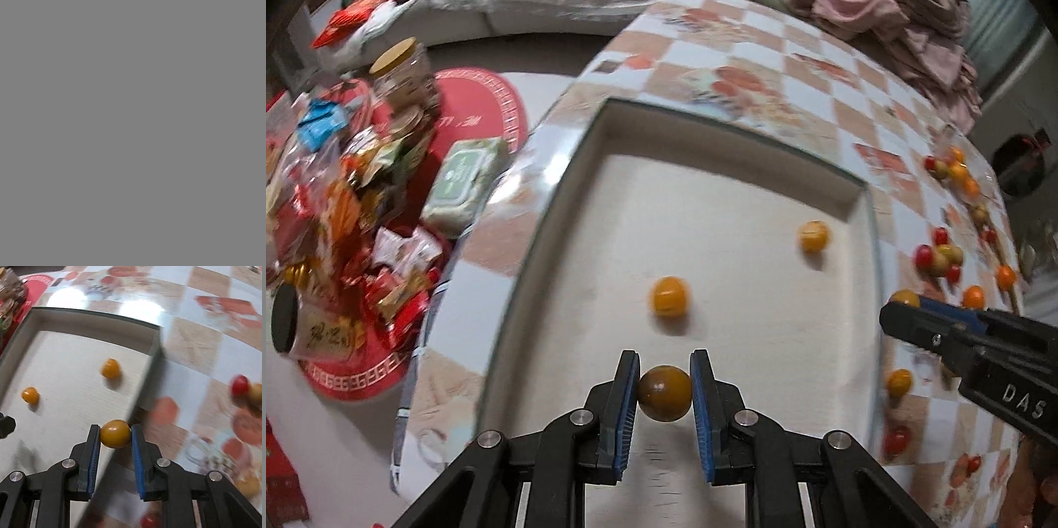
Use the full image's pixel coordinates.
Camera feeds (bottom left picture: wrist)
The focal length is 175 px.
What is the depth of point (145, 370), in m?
0.157
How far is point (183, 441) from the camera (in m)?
0.164
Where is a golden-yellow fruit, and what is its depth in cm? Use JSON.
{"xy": [115, 434], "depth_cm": 11.3}
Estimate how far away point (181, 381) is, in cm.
18.1
